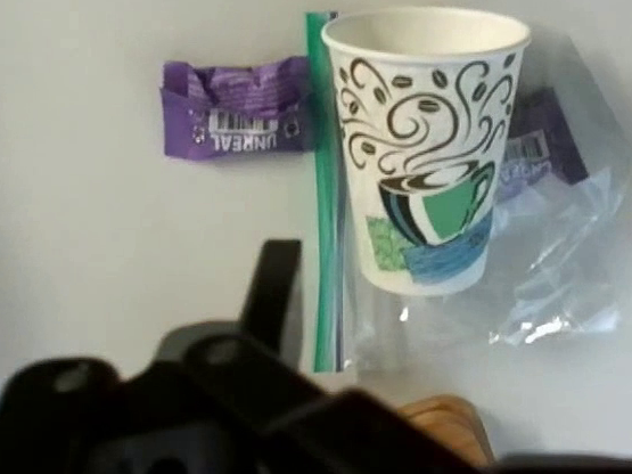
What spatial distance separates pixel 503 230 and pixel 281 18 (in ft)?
0.49

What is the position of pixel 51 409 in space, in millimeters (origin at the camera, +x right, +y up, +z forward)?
(-32, -21, 105)

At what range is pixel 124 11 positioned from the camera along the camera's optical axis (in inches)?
15.06

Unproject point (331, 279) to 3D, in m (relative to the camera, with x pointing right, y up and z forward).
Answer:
(0.009, -0.022, 0.432)

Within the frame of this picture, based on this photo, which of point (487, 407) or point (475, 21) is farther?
point (487, 407)

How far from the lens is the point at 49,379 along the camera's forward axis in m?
0.11

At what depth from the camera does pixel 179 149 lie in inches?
15.86

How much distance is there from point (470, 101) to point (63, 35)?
7.49 inches

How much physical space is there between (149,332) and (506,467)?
35.9cm

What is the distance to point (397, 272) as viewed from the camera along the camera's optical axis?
37.5 cm

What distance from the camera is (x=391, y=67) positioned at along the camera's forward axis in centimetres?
32.0

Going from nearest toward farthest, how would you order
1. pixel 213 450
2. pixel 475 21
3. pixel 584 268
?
pixel 213 450, pixel 475 21, pixel 584 268

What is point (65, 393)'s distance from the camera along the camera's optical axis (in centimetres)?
10.7

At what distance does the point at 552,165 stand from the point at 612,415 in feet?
0.55

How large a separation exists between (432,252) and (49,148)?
188 mm

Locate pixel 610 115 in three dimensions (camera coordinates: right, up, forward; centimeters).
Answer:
(15.0, 6.2, 41.3)

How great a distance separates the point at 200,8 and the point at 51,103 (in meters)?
0.08

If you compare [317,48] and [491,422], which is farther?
[491,422]

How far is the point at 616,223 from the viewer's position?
43.4 cm

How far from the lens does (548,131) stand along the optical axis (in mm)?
396

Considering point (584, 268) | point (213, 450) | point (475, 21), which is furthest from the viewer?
point (584, 268)

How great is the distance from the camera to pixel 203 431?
11.4 cm
